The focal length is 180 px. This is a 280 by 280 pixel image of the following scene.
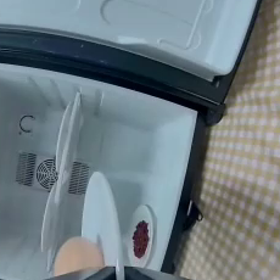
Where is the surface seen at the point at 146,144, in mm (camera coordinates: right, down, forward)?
(19, 11, 525)

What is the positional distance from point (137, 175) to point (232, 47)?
382 millimetres

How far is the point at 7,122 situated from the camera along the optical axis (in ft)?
1.35

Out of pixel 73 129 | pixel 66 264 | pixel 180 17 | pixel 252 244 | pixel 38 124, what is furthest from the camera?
pixel 38 124

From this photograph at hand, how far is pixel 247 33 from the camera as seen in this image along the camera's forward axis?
0.791 ft

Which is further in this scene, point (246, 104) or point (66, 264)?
point (246, 104)

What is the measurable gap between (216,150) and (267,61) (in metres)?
0.18

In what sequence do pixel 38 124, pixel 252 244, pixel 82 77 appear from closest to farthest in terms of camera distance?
pixel 252 244
pixel 82 77
pixel 38 124

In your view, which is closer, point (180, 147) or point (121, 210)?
point (180, 147)

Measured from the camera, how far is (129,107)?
0.38m

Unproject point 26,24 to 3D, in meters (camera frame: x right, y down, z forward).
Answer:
(-0.143, -0.160, 0.208)

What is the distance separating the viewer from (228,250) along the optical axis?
245mm

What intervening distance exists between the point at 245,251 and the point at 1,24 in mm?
462

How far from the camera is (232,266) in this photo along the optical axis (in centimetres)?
22.6

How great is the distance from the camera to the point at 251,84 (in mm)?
292

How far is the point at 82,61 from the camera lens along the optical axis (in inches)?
9.84

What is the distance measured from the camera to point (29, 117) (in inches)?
17.76

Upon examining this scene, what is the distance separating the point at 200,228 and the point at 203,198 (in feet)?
0.19

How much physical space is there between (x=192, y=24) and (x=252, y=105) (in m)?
0.15

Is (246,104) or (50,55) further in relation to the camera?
(246,104)

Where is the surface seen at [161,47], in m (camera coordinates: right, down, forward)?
(0.026, -0.111, 0.220)

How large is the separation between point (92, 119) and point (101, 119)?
0.03m

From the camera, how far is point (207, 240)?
29.6 centimetres
